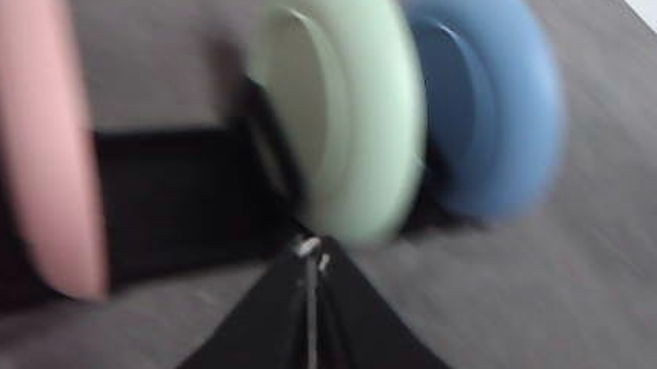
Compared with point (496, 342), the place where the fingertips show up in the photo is higher.
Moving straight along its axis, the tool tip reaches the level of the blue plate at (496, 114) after 12.3 inches.
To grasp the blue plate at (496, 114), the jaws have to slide right.
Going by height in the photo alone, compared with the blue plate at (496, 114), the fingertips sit lower.
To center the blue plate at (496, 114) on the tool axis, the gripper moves 4.7 inches right and 3.9 inches down.
